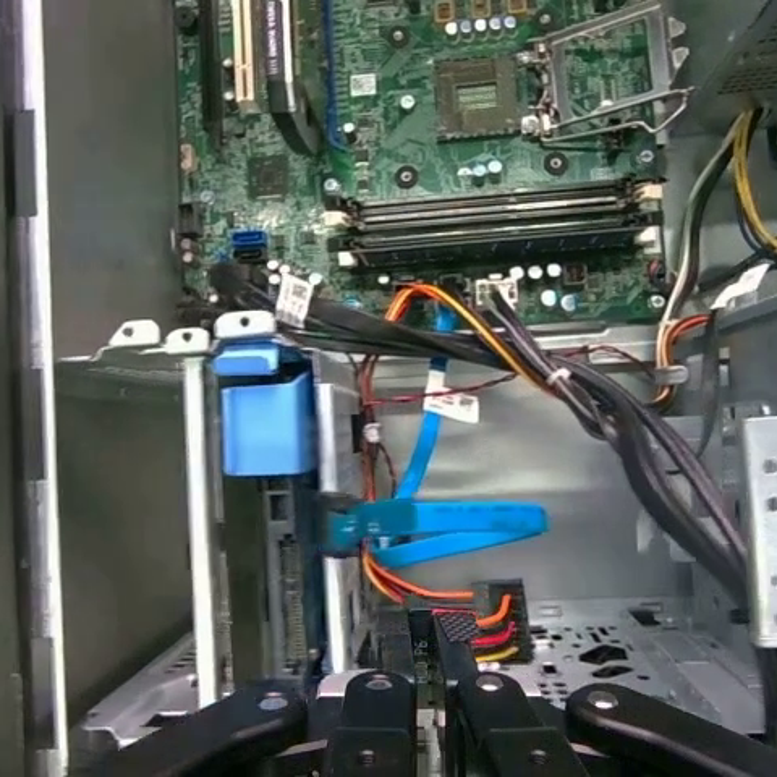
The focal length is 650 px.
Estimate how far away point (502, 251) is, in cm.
30.3
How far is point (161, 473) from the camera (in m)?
0.302
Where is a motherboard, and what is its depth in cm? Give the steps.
Pixel: (376, 146)
Edge pixels: (180, 161), (659, 161)
Size in the image = 659 - 180 = 479 px
Physical size ≈ 24.3 cm
Distance = focal length · physical size / size in the image = 650 · 24.3 / 479 = 33.0 cm
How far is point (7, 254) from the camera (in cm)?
18.0
